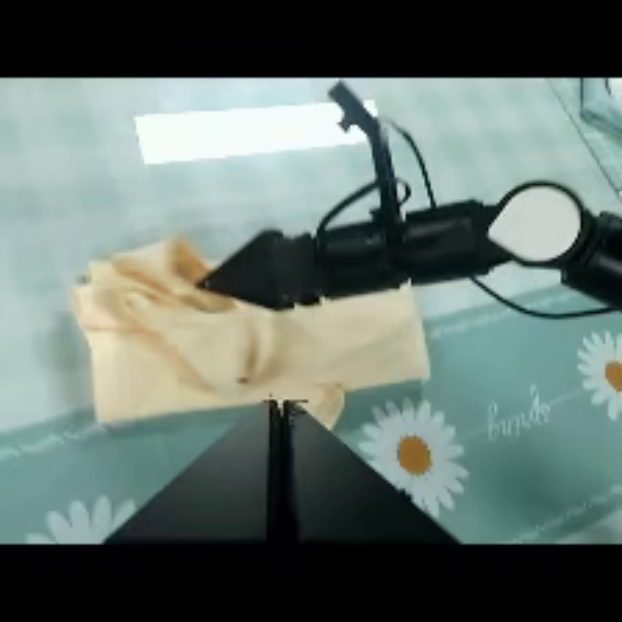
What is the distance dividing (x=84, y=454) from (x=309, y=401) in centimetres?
20.6

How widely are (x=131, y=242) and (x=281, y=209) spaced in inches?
6.79

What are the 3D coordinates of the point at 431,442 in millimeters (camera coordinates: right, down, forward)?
(142, 121, 666)

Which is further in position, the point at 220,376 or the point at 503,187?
the point at 503,187

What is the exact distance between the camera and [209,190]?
0.705m

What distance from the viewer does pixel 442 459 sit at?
0.662m

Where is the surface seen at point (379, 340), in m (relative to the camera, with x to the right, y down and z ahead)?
(0.093, 0.019, 0.694)

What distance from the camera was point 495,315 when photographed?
77.1 cm

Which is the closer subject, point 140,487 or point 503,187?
point 140,487

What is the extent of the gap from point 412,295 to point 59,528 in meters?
0.421

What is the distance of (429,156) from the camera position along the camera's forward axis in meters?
0.842

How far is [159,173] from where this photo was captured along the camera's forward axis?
69.1 centimetres

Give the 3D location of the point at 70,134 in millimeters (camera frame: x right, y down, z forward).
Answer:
(-221, -189, 673)

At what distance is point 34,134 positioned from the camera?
659 millimetres

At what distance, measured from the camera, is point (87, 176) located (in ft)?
2.166

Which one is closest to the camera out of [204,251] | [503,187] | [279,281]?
[279,281]

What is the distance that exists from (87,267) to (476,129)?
22.01 inches

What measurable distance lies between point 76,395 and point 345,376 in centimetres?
25.6

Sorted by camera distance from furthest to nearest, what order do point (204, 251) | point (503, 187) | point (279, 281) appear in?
point (503, 187) → point (204, 251) → point (279, 281)

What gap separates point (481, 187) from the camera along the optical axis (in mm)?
853

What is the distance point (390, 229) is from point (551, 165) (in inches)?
21.02

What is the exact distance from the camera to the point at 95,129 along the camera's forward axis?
68.6cm

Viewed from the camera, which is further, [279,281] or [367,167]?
[367,167]
